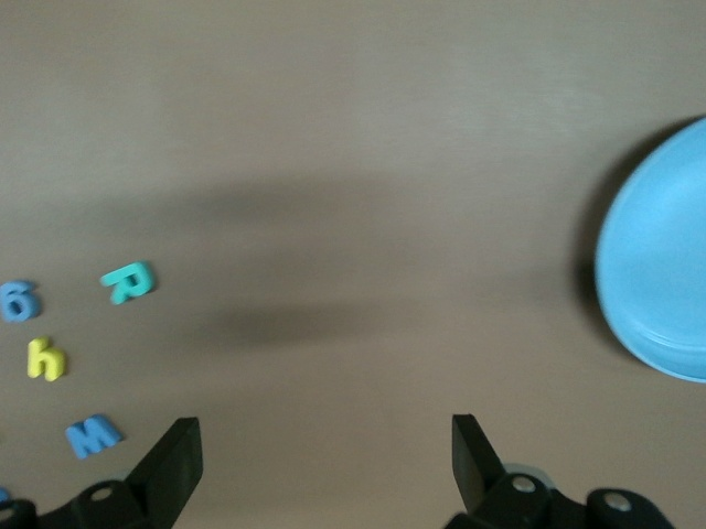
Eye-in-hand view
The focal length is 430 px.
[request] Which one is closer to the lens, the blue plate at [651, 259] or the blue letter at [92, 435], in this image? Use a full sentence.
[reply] The nearer to the camera, of the blue plate at [651, 259] and the blue letter at [92, 435], is the blue plate.
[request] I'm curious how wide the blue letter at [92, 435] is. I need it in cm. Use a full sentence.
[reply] The real width of the blue letter at [92, 435] is roughly 4.0 cm.
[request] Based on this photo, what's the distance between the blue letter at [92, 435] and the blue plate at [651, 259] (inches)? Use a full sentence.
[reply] The vector from the blue letter at [92, 435] to the blue plate at [651, 259] has a length of 18.6 in.
